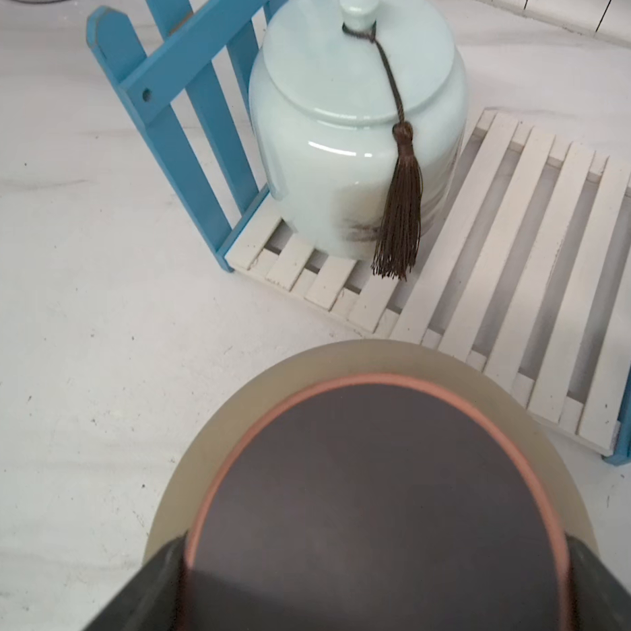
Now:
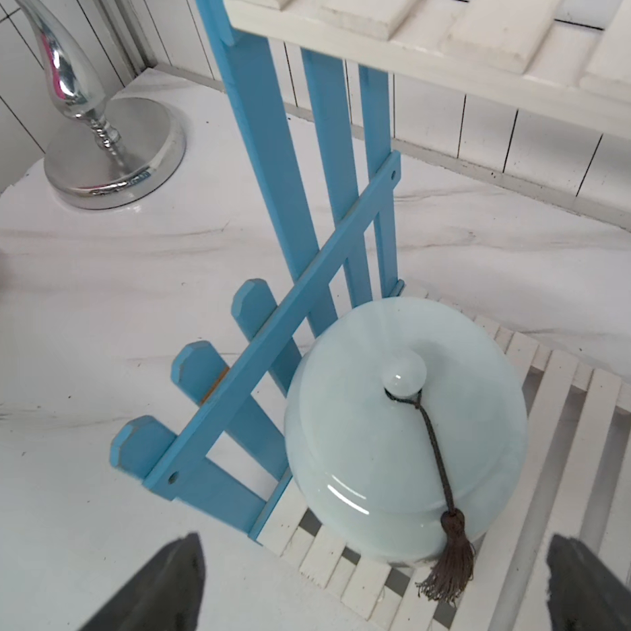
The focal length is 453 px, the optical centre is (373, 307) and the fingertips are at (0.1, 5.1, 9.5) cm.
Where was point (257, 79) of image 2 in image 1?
out of view
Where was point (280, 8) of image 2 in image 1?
out of view
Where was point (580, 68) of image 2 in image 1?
out of view
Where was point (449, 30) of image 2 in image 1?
out of view
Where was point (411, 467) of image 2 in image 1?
[367, 84]
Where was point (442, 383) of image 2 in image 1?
[394, 26]
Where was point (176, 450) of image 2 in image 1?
[146, 66]
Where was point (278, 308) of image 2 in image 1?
out of view
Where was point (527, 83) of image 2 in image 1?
out of view
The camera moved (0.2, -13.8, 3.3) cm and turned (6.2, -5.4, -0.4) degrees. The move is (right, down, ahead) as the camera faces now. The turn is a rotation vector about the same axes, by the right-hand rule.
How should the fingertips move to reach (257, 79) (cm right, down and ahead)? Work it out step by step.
In image 1: out of view, so can't triangulate
Depth ≈ 15.4 cm
Right of the camera ≈ -4.0 cm
Down from the camera ≈ -7.2 cm
Offset = (right, down, depth) - fingertips = (-4.0, -7.2, 15.4) - (0.1, 5.1, 9.5) = (-4.1, -12.3, 5.9) cm
Would the fingertips close on that exact spot? no
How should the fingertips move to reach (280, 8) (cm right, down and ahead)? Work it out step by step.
In image 1: out of view, so can't triangulate
Depth ≈ 11.7 cm
Right of the camera ≈ -2.4 cm
Down from the camera ≈ -7.2 cm
Offset = (right, down, depth) - fingertips = (-2.4, -7.2, 11.7) - (0.1, 5.1, 9.5) = (-2.5, -12.3, 2.2) cm
Would the fingertips close on that exact spot? no
